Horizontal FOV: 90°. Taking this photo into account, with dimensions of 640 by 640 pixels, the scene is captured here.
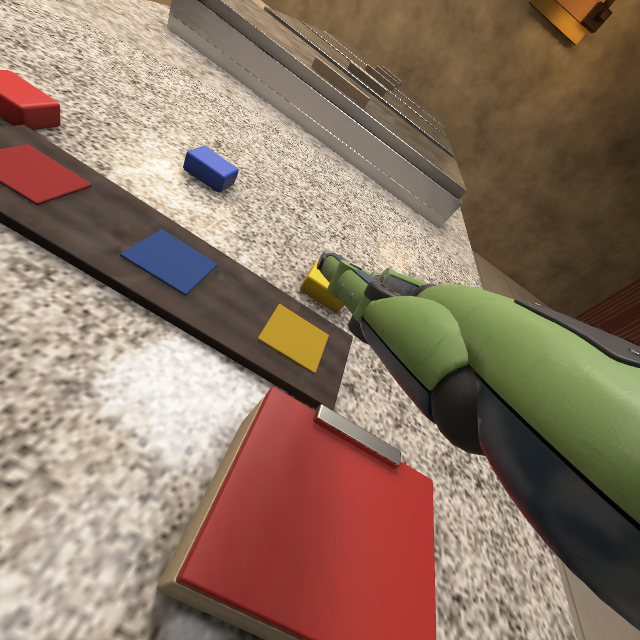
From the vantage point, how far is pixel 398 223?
0.95 metres

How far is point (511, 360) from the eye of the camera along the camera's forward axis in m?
0.07

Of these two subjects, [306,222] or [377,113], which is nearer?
[306,222]

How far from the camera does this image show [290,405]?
0.901ft

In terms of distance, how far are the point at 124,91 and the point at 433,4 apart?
435.4cm

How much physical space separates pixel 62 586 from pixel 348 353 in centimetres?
34.7

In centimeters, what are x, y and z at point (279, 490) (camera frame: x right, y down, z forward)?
(-2.9, 12.1, 22.6)

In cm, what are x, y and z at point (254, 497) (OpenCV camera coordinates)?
(-4.4, 12.0, 21.5)

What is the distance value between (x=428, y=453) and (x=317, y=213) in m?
0.53

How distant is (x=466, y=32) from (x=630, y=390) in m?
4.90

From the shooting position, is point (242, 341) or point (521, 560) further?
point (521, 560)

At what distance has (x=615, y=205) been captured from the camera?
4.07m

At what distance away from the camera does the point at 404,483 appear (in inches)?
11.21

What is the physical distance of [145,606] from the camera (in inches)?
8.46

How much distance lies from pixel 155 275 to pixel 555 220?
17.675 ft

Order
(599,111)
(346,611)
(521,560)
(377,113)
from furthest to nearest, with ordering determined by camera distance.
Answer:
(599,111), (377,113), (521,560), (346,611)

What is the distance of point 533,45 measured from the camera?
3406 millimetres

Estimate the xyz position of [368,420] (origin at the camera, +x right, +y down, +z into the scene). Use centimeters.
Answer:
(6.4, 13.2, 41.7)

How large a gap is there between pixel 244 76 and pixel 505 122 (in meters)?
4.10

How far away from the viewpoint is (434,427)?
1.554 feet

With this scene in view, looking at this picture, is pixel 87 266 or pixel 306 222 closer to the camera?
pixel 87 266

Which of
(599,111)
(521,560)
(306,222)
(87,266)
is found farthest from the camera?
(599,111)

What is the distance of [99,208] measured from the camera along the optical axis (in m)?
0.39
